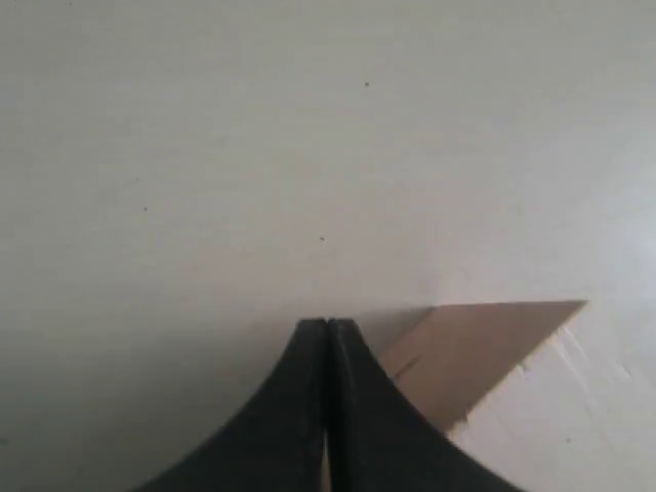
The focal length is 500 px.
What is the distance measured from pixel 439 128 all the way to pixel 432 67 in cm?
3.0

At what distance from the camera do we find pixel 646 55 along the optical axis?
268 mm

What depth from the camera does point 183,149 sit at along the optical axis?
191 mm

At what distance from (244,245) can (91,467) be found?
0.282 feet

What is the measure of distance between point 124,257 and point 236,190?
0.046 m

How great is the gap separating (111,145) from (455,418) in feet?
0.482

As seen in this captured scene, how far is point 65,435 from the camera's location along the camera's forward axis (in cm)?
16.1

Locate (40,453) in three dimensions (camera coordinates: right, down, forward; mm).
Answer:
(-89, 71, 158)

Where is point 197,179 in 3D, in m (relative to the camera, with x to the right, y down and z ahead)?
(-0.048, -0.016, 0.190)

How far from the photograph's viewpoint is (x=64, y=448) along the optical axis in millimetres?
160

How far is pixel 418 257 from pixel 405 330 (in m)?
0.030

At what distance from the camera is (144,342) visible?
0.566 ft

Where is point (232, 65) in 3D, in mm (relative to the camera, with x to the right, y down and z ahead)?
(-38, -64, 204)

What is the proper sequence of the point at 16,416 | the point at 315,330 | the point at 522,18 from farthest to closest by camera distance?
the point at 522,18, the point at 16,416, the point at 315,330

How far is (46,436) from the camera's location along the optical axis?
0.159m

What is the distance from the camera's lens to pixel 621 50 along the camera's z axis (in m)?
0.264

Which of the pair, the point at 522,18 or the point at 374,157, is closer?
the point at 374,157

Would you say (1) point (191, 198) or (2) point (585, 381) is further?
(2) point (585, 381)

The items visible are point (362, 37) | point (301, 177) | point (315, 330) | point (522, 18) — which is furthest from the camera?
point (522, 18)

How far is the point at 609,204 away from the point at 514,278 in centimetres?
6.6

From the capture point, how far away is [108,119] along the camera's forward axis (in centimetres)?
18.6

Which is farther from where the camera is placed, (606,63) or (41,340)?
(606,63)

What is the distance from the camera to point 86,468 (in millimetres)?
160
